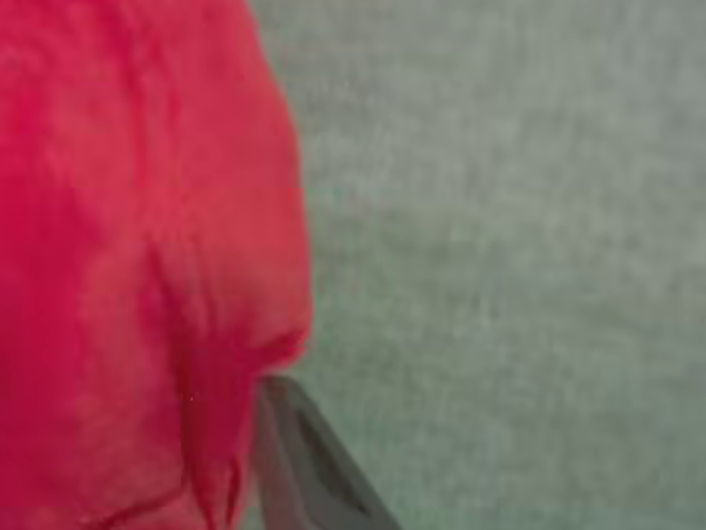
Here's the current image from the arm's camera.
Could you estimate how far point (138, 178) is from the camera?
0.110 m

Is point (208, 447) nearer than 0.23 m to the camera or not?
yes

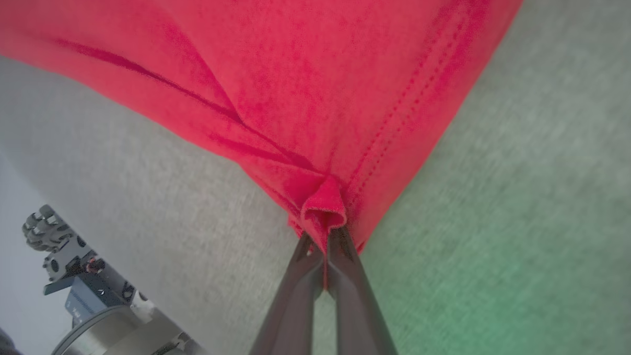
Could you estimate how far point (255, 65) is from the camera?
0.091 m

Is point (182, 143) nearer than 0.062 m to the camera or not?
no

